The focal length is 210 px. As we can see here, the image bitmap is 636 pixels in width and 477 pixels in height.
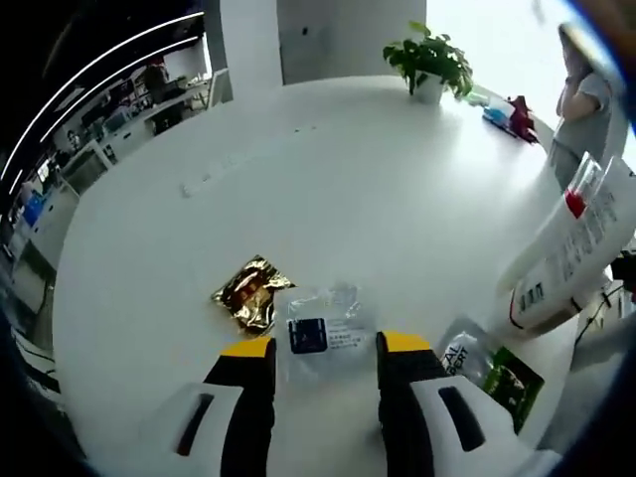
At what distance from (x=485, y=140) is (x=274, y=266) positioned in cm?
63.7

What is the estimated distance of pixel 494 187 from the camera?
0.885ft

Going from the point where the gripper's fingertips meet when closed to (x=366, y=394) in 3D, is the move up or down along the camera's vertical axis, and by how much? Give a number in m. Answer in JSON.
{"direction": "down", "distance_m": 0.064}

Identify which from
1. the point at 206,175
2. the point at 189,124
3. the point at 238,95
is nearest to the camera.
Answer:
the point at 206,175

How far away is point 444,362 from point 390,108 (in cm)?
60.7

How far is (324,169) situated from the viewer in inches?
11.36

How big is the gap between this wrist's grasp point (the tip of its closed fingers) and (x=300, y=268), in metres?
0.072

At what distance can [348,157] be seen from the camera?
309 mm

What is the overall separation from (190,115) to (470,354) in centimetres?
361.3

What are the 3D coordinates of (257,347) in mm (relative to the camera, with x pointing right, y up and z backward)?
(-31, -53, -89)

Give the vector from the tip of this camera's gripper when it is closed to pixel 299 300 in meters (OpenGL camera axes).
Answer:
(-0.012, 0.011, -0.005)

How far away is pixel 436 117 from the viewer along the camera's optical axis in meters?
0.485

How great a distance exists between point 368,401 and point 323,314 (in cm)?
8.0

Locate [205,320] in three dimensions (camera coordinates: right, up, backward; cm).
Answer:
(-10.6, -7.5, -15.8)

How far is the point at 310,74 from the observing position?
2355 millimetres

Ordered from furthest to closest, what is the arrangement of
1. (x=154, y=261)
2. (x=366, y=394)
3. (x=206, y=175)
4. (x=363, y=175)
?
(x=206, y=175), (x=363, y=175), (x=154, y=261), (x=366, y=394)

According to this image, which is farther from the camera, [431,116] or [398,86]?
[398,86]

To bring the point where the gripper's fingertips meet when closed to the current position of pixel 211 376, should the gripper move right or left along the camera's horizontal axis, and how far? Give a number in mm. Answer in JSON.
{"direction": "left", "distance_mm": 41}

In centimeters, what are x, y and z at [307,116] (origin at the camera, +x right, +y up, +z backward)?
(-3.6, 28.9, -44.2)

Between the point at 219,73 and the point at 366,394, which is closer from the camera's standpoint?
the point at 366,394

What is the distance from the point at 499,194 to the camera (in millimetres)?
258

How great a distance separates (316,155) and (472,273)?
27.4 cm

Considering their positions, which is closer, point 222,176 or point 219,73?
point 222,176

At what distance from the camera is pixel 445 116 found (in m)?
0.507

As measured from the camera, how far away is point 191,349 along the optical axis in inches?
5.48

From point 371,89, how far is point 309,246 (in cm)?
80.3

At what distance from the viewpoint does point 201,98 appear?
2.497 m
